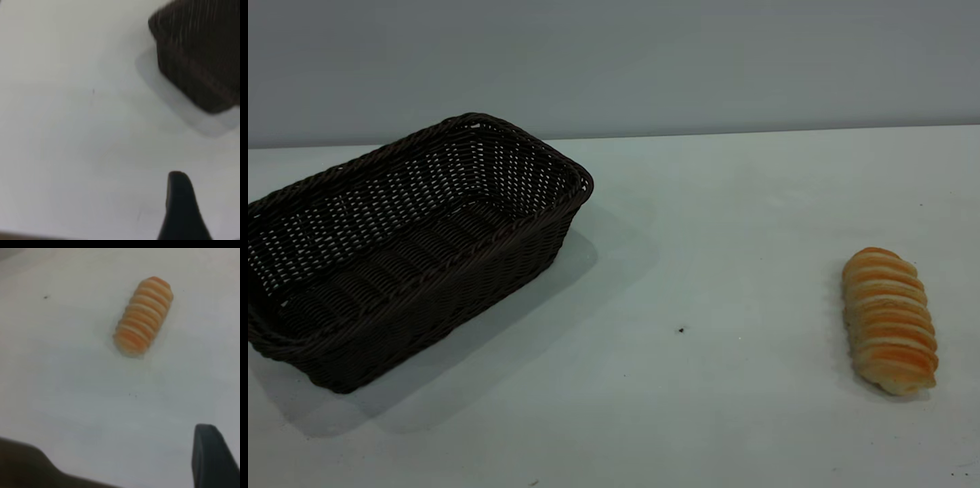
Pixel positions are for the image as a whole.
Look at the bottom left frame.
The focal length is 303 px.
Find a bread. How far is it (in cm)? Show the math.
Position in the image: (143, 316)
Edges: (125, 307), (161, 325)
Size in pixels = √((161 - 125)² + (325 - 307)²) = 40 px
Actual size ≈ 6.3 cm
Depth = focal length · actual size / size in pixels = 303 · 6.3 / 40 = 47.7 cm
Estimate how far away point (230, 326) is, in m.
0.508
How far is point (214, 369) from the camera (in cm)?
47.3
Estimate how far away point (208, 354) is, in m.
0.484
